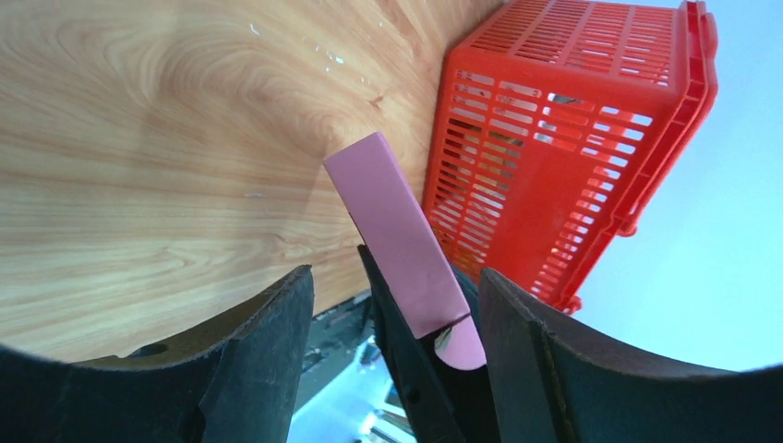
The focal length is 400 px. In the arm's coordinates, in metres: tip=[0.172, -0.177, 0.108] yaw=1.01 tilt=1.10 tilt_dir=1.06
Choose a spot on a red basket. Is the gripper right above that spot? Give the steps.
Red basket: at (580, 82)
Going straight down, the gripper lands at: (186, 180)
Offset right in the image ≈ 0.301 m
Offset up in the image ≈ -0.059 m, after correcting for the viewing angle (in raw pixels, the point is above the landing spot)
Image right, in the arm's axes = (cos(yaw), sin(yaw)) = (cos(1.01), sin(1.01)) = (0.532, 0.847)
Image up, in the arm's axes = (-sin(yaw), cos(yaw)) = (-0.847, 0.532)
Move = offset right × image right + offset up × image up = 0.301 × (0.532, 0.847) + (-0.059) × (-0.847, 0.532) = (0.210, 0.224) m
New position = tip + move = (0.172, -0.177) + (0.210, 0.224) = (0.382, 0.047) m
Distance to move = √(0.210² + 0.224²) = 0.307 m
Lined up (within 0.02 m)? 0.307 ≥ 0.02, so no
